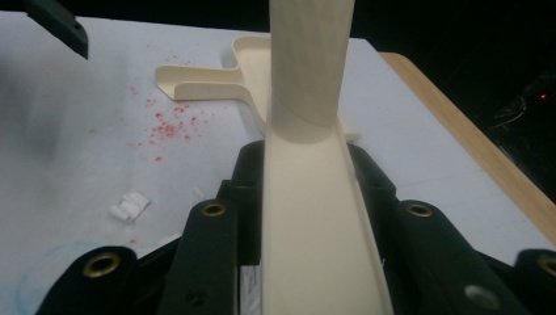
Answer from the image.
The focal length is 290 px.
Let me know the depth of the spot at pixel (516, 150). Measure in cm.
151.4 centimetres
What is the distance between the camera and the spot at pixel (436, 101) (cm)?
41.5 centimetres
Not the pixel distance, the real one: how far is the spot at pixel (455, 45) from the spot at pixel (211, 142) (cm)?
126.2 centimetres
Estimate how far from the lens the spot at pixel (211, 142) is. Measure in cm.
24.6 centimetres
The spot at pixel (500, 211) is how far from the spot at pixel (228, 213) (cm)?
31.6 centimetres
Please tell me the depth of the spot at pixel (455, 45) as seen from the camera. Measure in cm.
113.8 centimetres
